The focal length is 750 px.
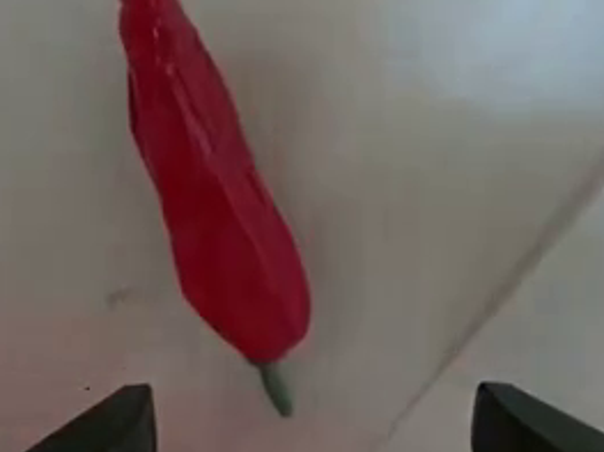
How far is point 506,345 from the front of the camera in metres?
0.123

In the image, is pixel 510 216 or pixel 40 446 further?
pixel 510 216

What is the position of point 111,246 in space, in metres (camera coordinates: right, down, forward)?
(-0.030, 0.003, 0.117)

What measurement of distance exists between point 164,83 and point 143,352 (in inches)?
1.87

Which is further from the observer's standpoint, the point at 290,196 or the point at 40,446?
the point at 290,196

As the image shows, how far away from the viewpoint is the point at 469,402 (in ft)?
0.415

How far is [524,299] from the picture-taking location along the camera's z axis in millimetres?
121

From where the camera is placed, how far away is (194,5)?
106mm

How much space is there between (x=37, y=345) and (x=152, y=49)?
5.6 centimetres

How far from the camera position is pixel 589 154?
0.114 meters

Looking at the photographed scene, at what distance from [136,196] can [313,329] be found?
36 mm

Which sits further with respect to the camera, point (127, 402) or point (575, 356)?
point (575, 356)

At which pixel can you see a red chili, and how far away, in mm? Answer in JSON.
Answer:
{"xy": [207, 186], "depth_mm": 102}

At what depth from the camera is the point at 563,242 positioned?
11.8 cm

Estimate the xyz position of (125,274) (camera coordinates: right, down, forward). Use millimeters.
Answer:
(-29, 8, 118)

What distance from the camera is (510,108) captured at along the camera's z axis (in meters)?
0.112

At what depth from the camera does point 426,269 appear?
0.391 ft

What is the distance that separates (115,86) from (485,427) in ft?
0.233
